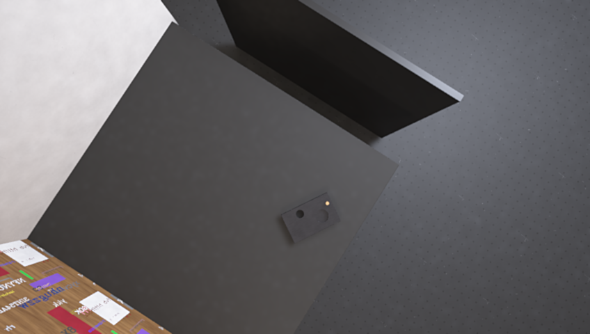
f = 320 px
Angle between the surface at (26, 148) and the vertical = 0°
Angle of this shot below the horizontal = 88°
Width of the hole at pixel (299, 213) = 2.7 cm
